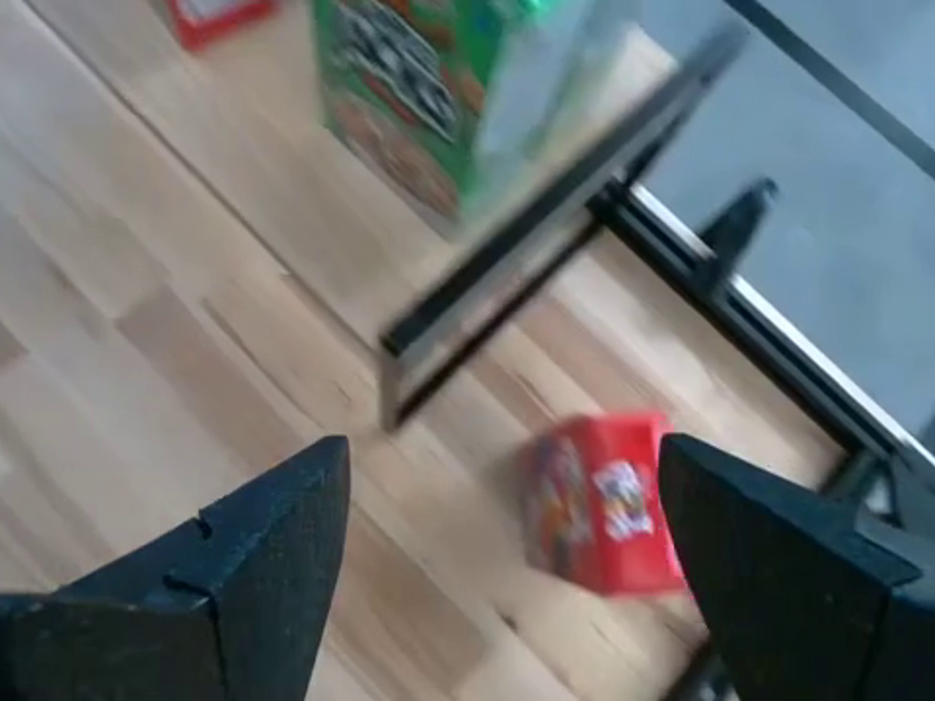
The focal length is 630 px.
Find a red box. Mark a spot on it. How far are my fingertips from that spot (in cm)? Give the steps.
Where the fingertips would meet: pixel (513, 458), depth ≈ 10.9 cm
Red box: pixel (598, 534), depth ≈ 25.4 cm
Ahead = object depth - fingertip depth = 25.4 - 10.9 = 14.5 cm
Right of the fingertips ≈ 4.9 cm
Down from the fingertips ≈ 5.5 cm
Distance = √(ahead² + right² + down²) = √(14.5² + 4.9² + 5.5²) = 16.3 cm
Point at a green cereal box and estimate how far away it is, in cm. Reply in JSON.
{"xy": [443, 69], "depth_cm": 16.9}
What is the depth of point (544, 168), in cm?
25.8
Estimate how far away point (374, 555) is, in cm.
35.6
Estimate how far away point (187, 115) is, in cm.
25.3
